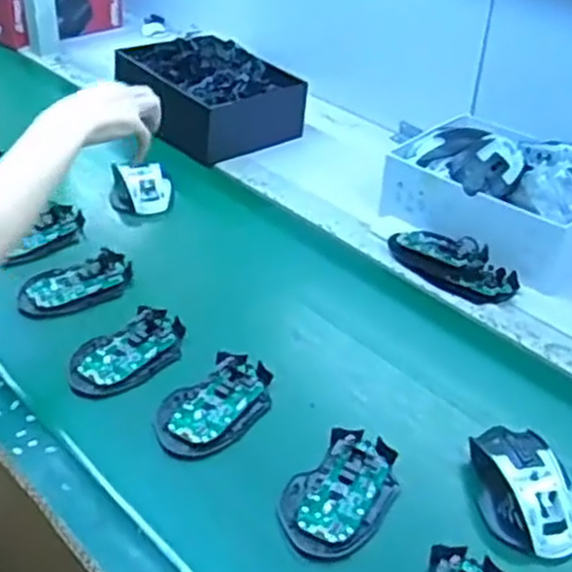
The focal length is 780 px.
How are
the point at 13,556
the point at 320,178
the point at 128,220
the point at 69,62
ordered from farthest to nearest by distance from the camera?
the point at 69,62
the point at 320,178
the point at 128,220
the point at 13,556

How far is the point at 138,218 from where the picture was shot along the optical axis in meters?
0.936

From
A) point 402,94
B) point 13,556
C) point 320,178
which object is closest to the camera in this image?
point 13,556

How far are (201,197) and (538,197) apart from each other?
0.410 meters

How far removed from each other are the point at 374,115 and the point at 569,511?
78.9cm

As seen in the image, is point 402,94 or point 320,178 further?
point 402,94

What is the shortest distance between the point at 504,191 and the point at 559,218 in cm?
7.0

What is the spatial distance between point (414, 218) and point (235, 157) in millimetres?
286

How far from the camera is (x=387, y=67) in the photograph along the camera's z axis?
1.217 meters

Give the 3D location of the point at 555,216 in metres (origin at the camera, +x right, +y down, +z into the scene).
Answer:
(0.297, -0.078, 0.839)

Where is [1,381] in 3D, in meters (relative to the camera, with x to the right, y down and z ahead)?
(-0.245, 0.081, 0.691)

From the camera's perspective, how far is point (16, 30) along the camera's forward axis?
4.396 ft

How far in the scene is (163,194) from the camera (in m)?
0.949

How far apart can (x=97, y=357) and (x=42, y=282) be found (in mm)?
139

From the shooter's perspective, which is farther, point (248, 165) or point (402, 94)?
point (402, 94)

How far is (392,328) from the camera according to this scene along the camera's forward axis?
2.555 feet

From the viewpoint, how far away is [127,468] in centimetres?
63.5

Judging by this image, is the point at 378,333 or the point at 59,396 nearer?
the point at 59,396

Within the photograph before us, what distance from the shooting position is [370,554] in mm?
570

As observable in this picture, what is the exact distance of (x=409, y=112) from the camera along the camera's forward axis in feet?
3.821

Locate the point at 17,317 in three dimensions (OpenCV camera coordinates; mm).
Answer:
(-256, 28, 763)

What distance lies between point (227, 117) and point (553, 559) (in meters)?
0.690

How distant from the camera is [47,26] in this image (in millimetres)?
1296
